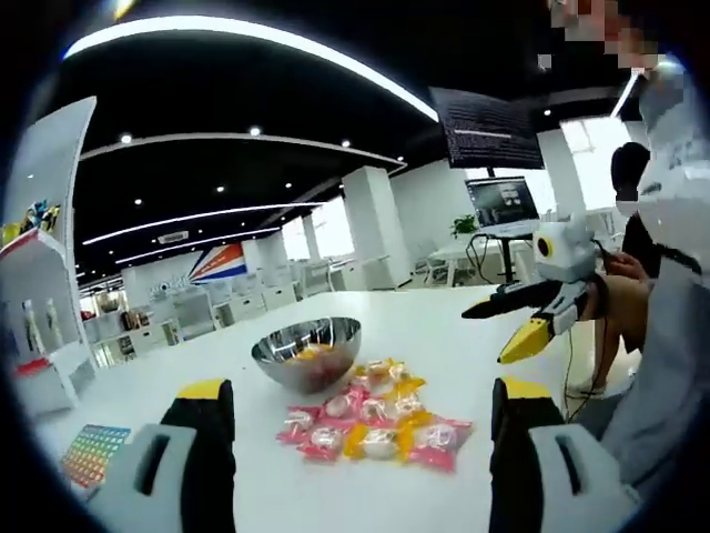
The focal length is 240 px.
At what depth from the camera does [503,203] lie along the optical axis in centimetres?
85.6

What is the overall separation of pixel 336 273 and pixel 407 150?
120.62 inches

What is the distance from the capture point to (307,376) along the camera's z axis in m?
0.307

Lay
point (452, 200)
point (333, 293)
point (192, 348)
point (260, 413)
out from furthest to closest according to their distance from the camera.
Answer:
1. point (452, 200)
2. point (333, 293)
3. point (192, 348)
4. point (260, 413)

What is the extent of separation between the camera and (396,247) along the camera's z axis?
462.6 centimetres

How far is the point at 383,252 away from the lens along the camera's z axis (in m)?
4.418

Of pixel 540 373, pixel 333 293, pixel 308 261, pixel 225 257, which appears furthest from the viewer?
pixel 225 257

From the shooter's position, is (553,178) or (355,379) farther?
(553,178)

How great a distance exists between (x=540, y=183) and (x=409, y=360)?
15.024 ft

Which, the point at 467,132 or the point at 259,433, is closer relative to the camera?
the point at 259,433

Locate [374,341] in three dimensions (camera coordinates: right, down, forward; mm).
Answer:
(26, 164, 531)

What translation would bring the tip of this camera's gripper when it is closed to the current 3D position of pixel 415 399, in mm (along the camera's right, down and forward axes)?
(70, 114, 140)

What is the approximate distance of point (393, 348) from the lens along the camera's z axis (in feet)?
1.548

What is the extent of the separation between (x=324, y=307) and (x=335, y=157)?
3.852 meters

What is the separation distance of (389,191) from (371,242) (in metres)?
1.202

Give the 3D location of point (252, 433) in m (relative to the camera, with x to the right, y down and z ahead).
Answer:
(-0.159, 0.232, 0.247)

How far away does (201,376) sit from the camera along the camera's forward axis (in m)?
0.440

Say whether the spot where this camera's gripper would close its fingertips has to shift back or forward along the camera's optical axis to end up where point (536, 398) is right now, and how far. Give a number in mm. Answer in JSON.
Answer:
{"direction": "back", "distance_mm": 57}

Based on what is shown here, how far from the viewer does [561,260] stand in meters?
0.185

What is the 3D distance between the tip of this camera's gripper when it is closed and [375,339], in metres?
0.432

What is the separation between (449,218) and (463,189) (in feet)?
2.296

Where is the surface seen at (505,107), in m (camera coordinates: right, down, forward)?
(0.659, -0.759, 0.733)

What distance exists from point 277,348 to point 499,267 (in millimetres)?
4037

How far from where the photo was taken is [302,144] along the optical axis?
3310 millimetres

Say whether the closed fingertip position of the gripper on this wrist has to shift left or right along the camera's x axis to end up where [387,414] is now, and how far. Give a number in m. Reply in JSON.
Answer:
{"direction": "right", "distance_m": 0.033}

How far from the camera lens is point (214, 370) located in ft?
1.573

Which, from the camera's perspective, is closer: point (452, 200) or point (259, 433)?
point (259, 433)
